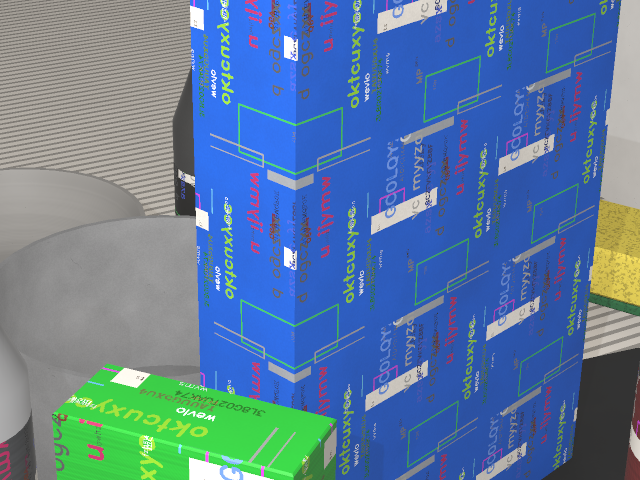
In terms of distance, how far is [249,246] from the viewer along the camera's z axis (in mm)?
546

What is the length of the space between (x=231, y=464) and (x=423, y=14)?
0.599 ft

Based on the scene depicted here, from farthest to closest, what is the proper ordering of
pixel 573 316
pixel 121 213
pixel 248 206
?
pixel 121 213 → pixel 573 316 → pixel 248 206

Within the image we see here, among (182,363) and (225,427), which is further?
(182,363)

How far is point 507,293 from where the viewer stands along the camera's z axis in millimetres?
648

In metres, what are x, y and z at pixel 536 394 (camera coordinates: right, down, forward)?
(0.104, 0.074, 0.698)

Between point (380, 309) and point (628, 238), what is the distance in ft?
1.173

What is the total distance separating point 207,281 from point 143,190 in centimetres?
48.1

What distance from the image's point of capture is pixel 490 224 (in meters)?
0.620

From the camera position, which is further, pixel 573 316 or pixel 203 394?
pixel 573 316

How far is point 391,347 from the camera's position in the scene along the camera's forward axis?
23.39 inches

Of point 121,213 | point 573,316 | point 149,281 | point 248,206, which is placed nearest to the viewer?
point 248,206

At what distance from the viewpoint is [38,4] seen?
1440 mm

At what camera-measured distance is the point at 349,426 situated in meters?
0.590

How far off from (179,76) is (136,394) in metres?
0.774

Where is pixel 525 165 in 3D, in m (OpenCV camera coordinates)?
(0.089, -0.032, 0.625)

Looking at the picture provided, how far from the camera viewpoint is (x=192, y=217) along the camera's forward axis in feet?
2.564

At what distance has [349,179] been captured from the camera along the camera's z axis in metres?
0.539

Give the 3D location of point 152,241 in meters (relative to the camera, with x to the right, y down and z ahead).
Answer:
(-0.091, 0.001, 0.786)

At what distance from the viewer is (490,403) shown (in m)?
0.668

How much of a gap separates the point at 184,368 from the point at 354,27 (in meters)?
0.348

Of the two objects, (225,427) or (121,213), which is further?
(121,213)

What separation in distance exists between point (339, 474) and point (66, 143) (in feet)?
1.927
